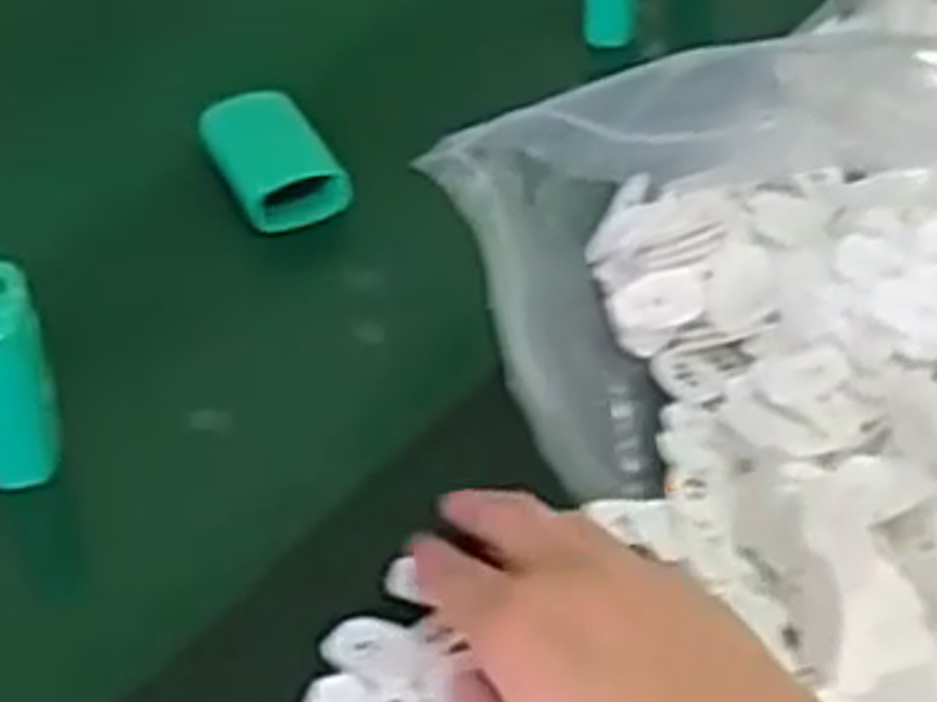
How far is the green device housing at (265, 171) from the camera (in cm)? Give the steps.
Edges: (237, 94), (314, 226)
Real size ≈ 5.9 cm
Size in the image = sqrt((314 - 237)^2 + (226 - 94)^2) = 153 px
Focal length ≈ 1670 px
Distance from the camera = focal length * real size / size in the image = 1670 * 5.9 / 153 = 64.4 cm
